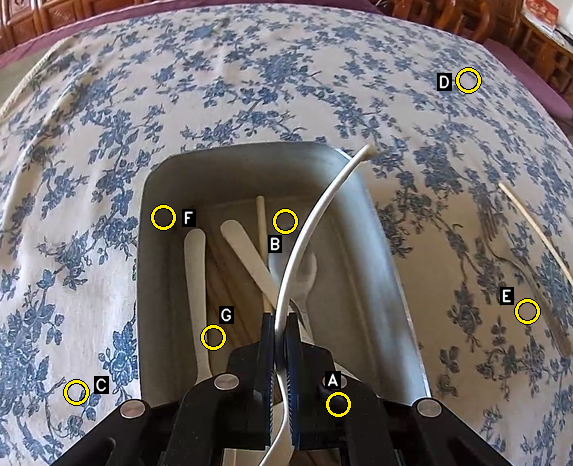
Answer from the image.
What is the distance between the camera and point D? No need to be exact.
39 cm.
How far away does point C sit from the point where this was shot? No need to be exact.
14 cm.
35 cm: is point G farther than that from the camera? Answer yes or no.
No.
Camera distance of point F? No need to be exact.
17 cm.
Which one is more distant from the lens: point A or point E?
Point E.
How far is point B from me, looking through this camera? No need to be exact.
21 cm.
